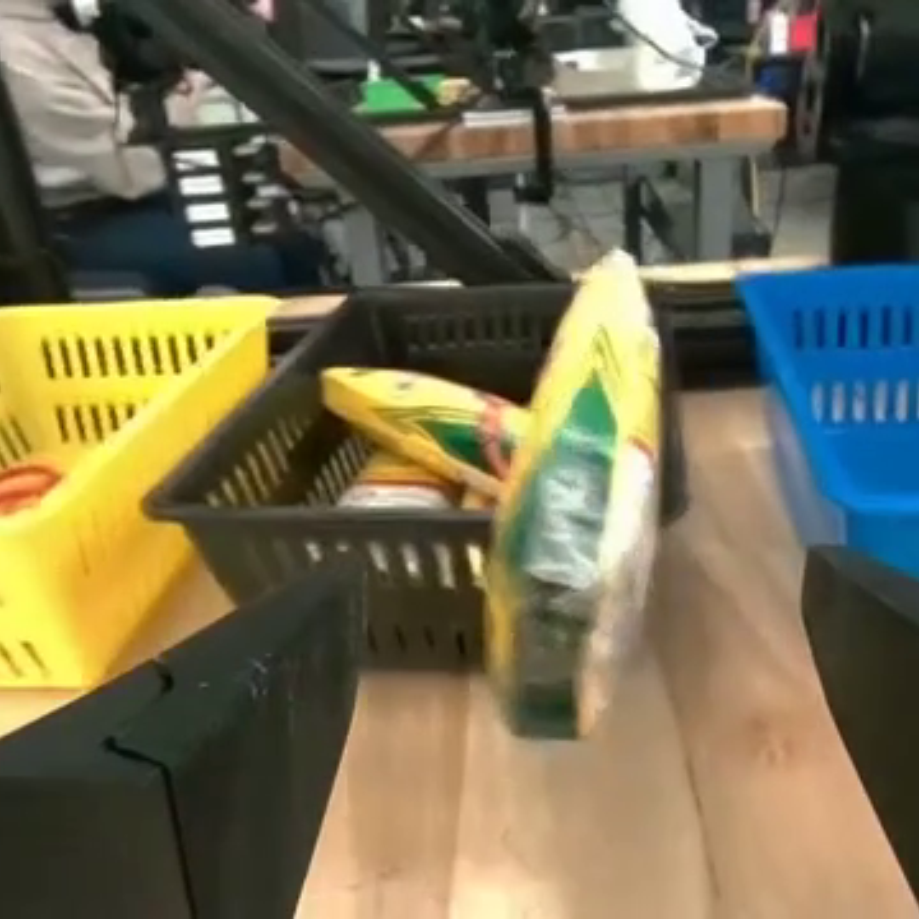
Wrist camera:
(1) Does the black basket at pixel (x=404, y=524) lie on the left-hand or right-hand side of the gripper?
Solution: left
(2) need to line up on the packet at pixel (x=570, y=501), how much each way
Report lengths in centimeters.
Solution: 0.5 to the left and 0.8 up
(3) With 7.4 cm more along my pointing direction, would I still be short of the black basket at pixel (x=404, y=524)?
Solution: No
